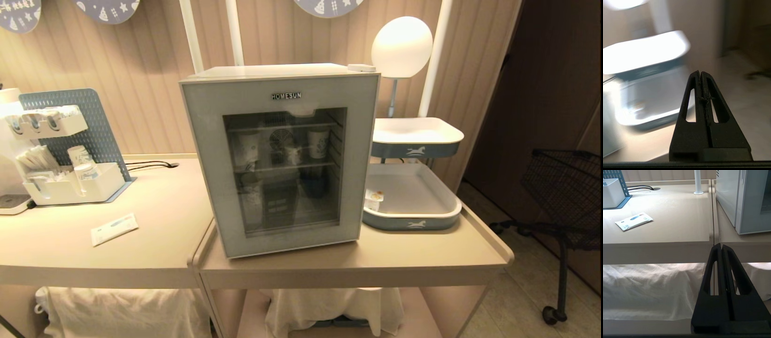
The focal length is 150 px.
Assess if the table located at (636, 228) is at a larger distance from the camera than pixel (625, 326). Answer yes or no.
No.
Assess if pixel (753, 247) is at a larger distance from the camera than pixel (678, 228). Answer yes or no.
No.
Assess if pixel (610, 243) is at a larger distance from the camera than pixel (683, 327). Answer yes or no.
No.
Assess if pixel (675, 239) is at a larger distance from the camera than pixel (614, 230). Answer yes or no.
No.
